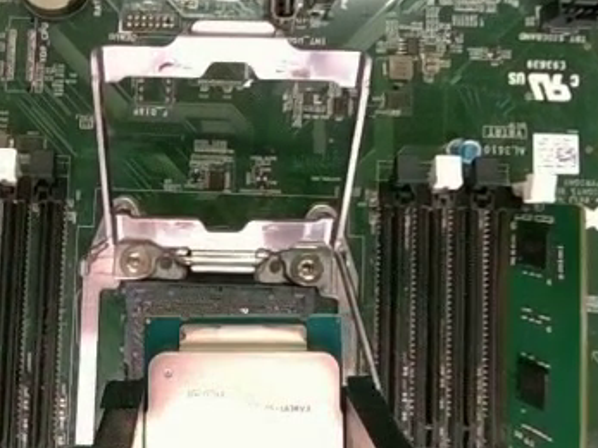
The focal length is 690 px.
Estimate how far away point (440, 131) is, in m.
0.194
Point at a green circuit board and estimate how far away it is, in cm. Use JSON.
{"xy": [450, 7], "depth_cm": 19.7}
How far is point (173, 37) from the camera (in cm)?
19.6
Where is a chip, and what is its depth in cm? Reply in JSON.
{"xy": [529, 371], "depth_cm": 17.1}
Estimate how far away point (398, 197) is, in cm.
18.5
